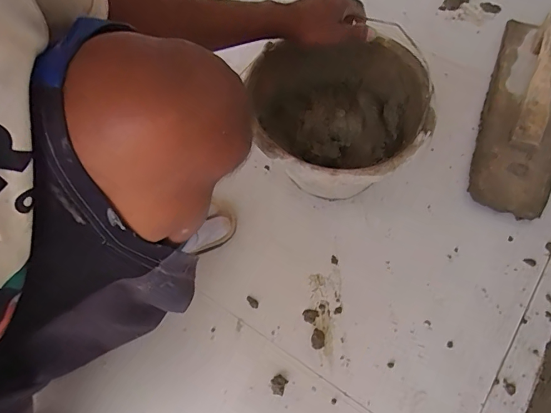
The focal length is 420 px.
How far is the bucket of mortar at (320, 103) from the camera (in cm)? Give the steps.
Edge pixels: (254, 115), (435, 115)
True size ≈ 26.6 cm
Size in pixels = 435 - 254 = 181 px
Distance = focal length × true size / size in pixels = 420 × 26.6 / 181 = 61.7 cm
